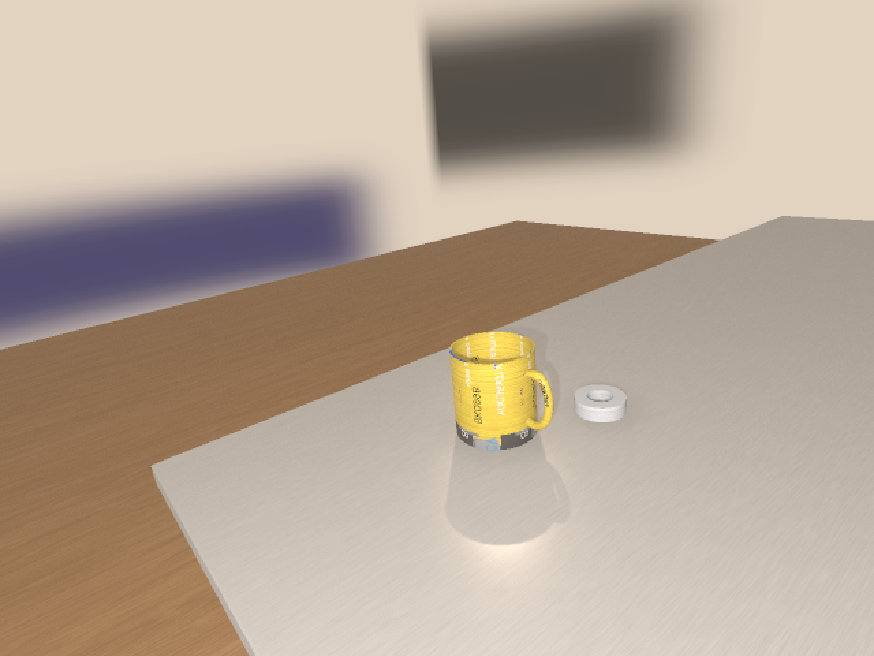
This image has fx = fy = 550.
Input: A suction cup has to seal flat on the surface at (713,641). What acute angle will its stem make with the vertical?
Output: 0 degrees
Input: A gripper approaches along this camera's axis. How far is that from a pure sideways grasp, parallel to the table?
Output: 20 degrees
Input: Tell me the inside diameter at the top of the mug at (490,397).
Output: 9.2 centimeters
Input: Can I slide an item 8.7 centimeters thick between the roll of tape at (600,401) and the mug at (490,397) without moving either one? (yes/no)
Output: no
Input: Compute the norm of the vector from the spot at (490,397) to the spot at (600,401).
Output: 17.9 centimeters
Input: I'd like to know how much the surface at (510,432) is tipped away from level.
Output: 90 degrees
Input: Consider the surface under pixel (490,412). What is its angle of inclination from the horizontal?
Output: 90 degrees
